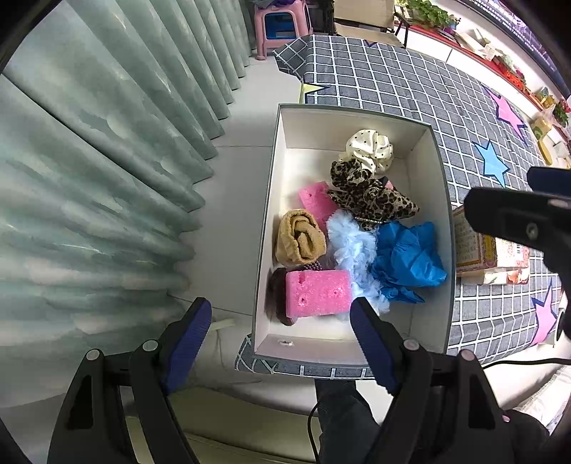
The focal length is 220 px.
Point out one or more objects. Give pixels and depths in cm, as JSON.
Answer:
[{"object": "open white box", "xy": [437, 167], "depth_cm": 20.4}, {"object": "tan rolled cloth", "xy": [298, 238], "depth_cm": 22.6}, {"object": "leopard-print scrunchie", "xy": [371, 194], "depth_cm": 21.8}, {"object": "pink sponge", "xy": [317, 292], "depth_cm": 21.1}, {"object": "cream dotted scrunchie", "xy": [371, 148], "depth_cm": 23.9}]

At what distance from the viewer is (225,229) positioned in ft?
2.948

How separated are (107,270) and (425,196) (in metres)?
0.715

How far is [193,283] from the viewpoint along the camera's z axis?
87.7cm

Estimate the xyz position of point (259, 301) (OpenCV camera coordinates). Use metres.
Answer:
(-0.019, 0.054, 0.201)

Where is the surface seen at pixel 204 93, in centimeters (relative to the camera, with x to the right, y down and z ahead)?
(-33.4, -66.5, 76.6)

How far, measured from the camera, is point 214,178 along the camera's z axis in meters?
0.945

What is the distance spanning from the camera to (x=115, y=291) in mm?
503

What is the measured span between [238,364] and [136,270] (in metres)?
0.480

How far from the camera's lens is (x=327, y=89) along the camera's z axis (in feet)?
1.106

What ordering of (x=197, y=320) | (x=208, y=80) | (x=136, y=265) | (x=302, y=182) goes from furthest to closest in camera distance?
(x=208, y=80), (x=136, y=265), (x=302, y=182), (x=197, y=320)

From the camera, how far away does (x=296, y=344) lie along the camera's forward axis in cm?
23.5

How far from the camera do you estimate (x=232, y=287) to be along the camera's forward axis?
0.855 meters

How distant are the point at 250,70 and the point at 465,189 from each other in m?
1.386

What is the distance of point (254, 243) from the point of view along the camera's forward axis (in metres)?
0.874

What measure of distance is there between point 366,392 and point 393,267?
77.3cm

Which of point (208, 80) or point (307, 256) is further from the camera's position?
point (208, 80)

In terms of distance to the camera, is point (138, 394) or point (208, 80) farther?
point (208, 80)
